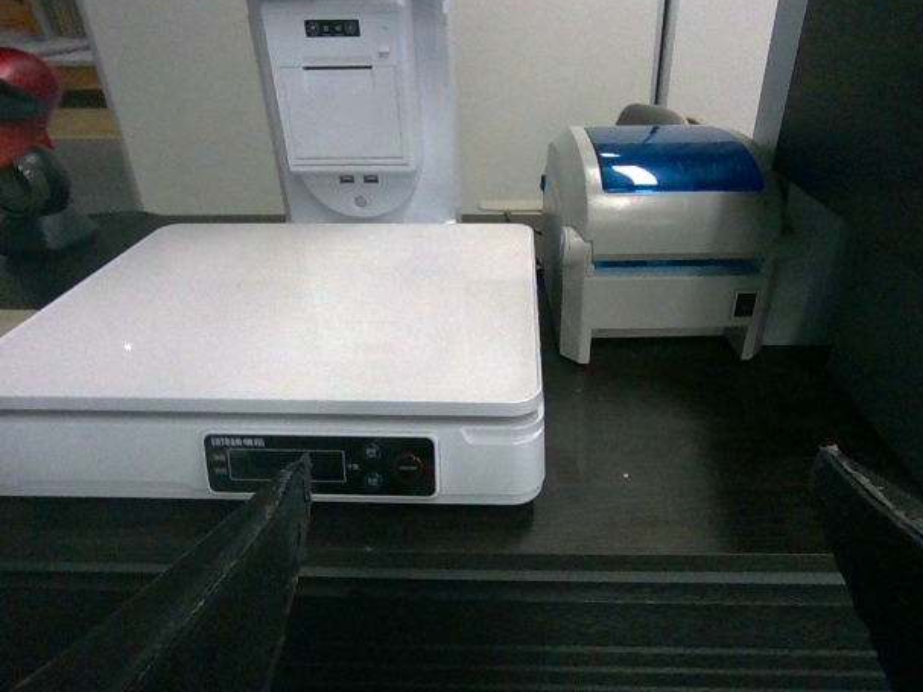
How far does the camera sit from the label printer located at (662, 236)?
about 472 mm
so is the label printer located at (662, 236) left of the tool tip or what
(yes/no)
no
